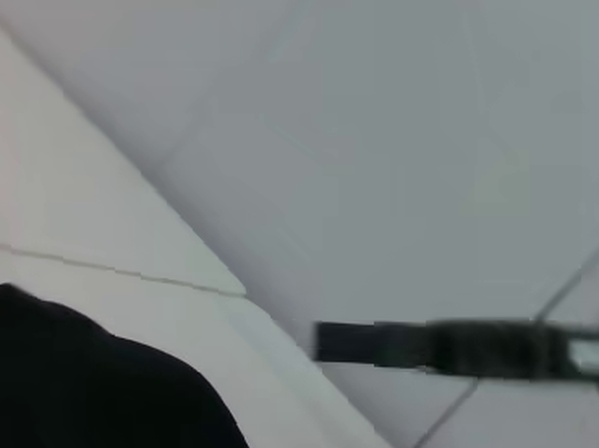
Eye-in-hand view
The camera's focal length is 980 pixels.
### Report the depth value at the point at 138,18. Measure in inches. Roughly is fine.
37 in

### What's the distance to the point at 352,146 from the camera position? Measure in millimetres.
855 mm

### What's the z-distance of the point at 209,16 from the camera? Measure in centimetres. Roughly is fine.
91 cm

